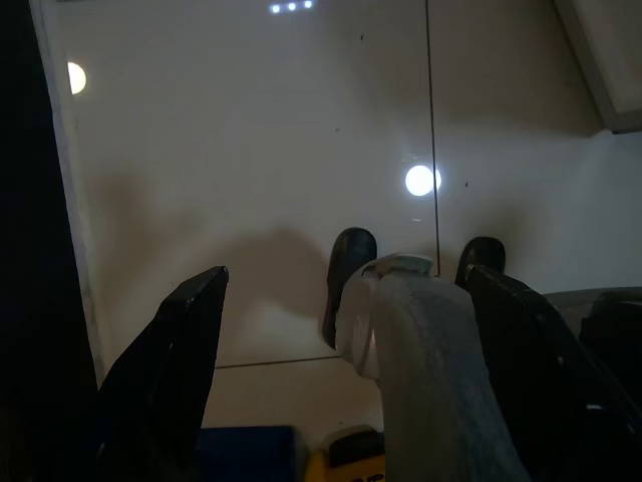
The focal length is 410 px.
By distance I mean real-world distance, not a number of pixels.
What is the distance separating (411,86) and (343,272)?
31.2cm

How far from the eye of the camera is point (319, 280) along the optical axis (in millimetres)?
671

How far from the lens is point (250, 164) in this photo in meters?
0.648

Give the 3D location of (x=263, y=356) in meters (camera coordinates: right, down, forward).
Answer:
(-0.101, 0.195, 0.683)

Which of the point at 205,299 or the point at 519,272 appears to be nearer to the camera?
the point at 205,299

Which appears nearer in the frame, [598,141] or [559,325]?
[559,325]

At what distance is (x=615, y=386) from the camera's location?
67 millimetres

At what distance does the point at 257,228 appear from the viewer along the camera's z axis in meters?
0.655

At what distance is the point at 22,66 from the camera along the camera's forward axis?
1.988 ft

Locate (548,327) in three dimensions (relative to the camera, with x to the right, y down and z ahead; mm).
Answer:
(43, 17, 77)

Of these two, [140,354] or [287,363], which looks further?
[287,363]

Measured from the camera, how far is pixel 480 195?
662 millimetres

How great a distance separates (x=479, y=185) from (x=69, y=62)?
0.666 meters

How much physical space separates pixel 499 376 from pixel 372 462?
67.0cm

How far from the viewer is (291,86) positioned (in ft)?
2.106

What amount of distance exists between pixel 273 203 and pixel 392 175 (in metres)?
0.196

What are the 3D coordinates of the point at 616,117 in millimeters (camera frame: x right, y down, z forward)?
(423, -176, 588)

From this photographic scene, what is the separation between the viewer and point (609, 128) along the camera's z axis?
61.3cm

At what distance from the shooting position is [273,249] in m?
0.659

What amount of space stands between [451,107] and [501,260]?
0.256 m

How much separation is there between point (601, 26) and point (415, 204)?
0.339 metres
